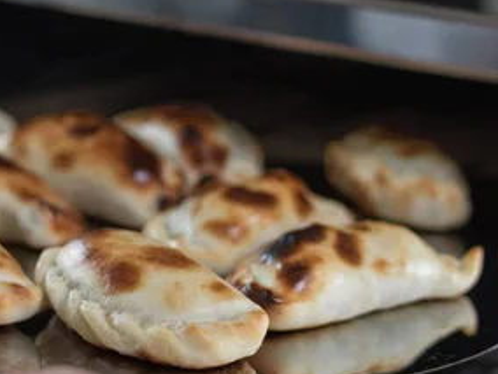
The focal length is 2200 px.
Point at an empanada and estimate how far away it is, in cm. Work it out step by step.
Pixel: (351, 274)
Edges: (232, 283), (483, 262)
Size in pixels = sqrt((483 - 232)^2 + (283 - 262)^2) = 252 px
True size: about 10.9 cm
Depth = focal length * true size / size in pixels = 2200 * 10.9 / 252 = 95.2 cm
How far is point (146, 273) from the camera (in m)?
0.906
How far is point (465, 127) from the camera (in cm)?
115.9
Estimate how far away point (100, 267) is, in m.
0.913
